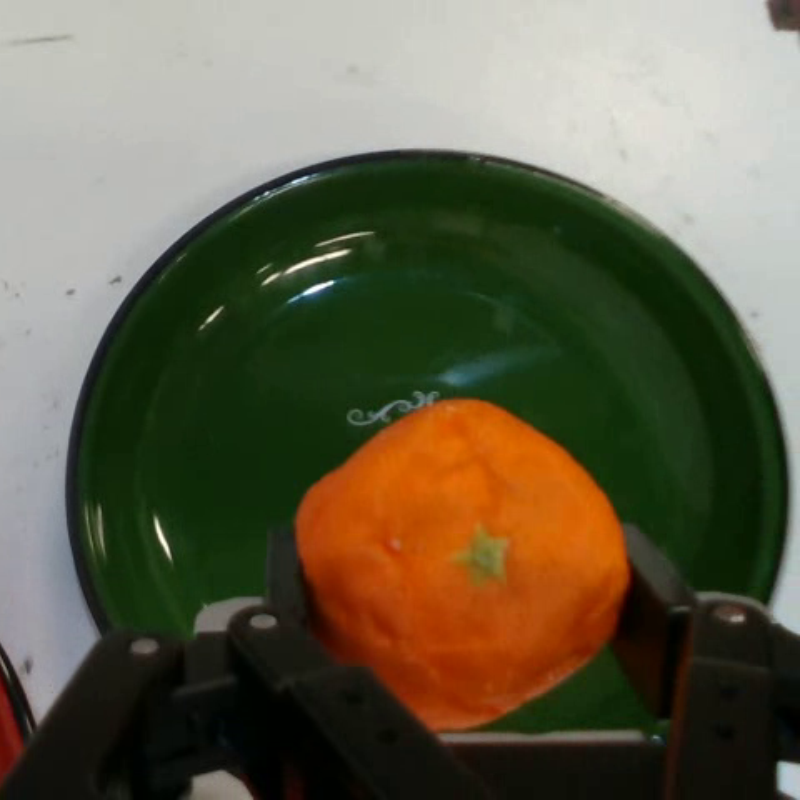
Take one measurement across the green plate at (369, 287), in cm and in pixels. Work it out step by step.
True span ≈ 22.1 cm
Edge pixels: (78, 406), (757, 365)
Apparent span = √((757 - 78)² + (406 - 365)²) = 680 px
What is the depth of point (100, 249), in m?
0.40
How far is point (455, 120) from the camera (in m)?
0.41
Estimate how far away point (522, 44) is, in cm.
41.7
